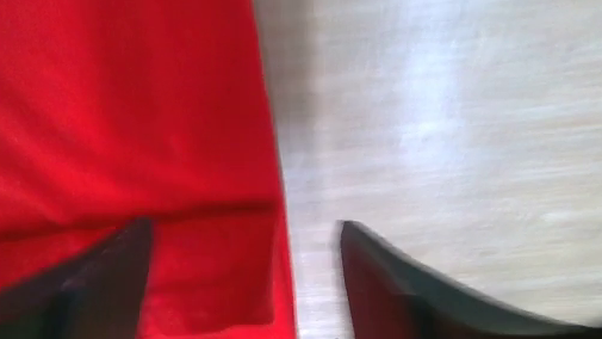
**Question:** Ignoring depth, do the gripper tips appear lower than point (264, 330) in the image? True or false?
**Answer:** False

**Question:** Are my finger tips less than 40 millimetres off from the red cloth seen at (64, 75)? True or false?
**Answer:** False

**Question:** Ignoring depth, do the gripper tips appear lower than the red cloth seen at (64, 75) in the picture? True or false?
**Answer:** True

